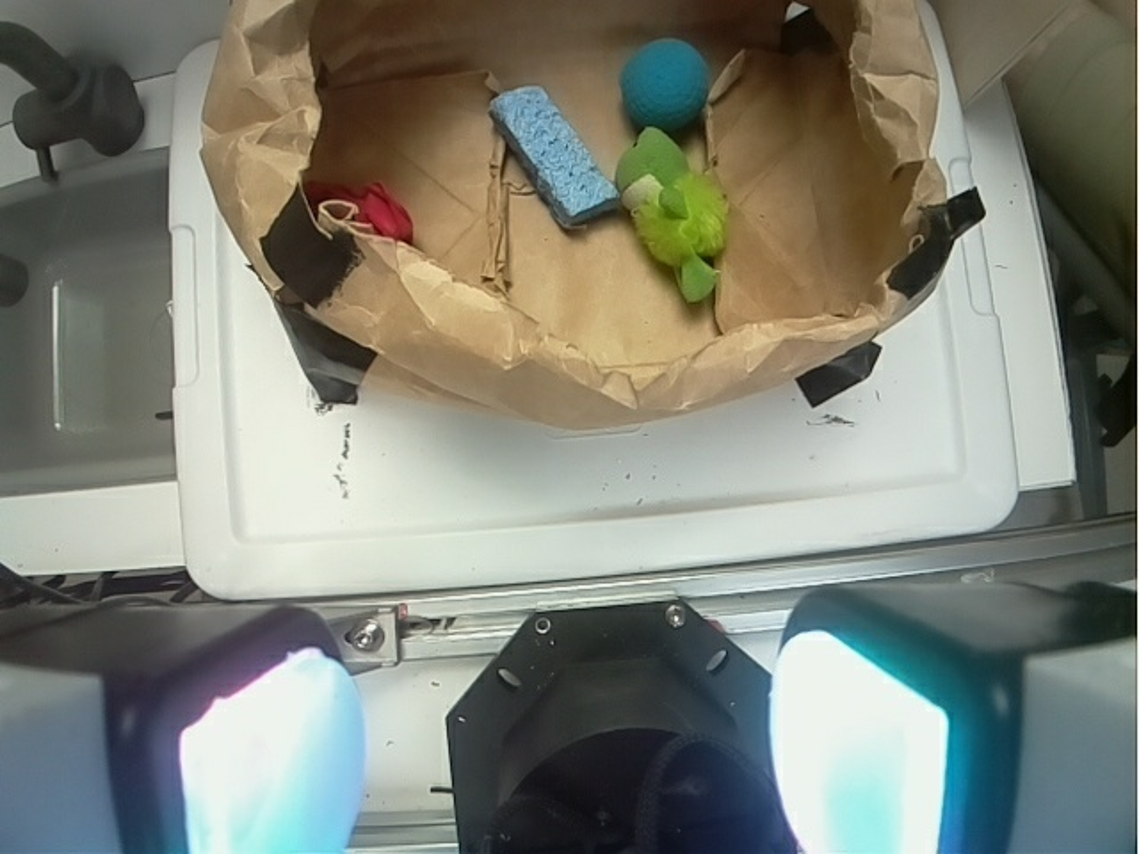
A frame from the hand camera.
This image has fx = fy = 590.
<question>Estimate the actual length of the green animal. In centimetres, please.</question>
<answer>6.1</answer>
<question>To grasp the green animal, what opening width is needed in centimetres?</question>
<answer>3.9</answer>
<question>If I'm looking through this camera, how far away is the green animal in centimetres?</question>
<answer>24.6</answer>
